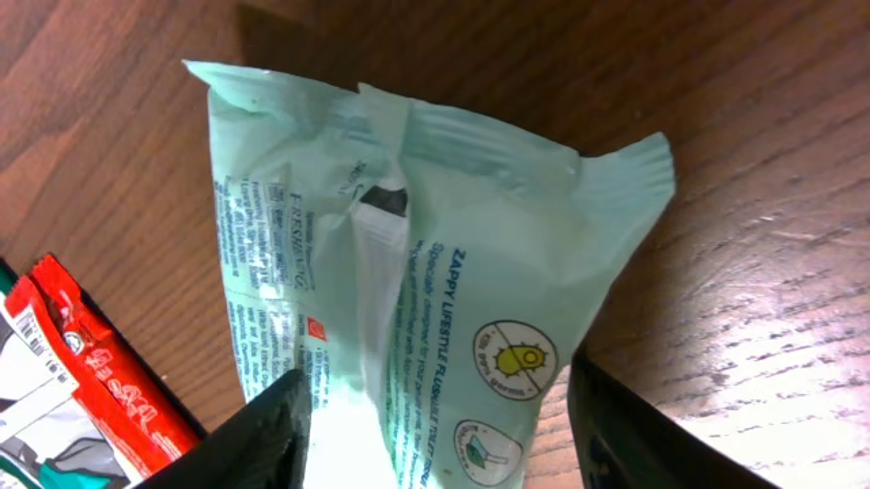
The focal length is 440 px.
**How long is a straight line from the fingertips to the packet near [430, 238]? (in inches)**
roughly 1.7 in

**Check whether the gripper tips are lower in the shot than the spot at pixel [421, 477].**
no

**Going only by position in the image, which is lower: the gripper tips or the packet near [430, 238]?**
the gripper tips

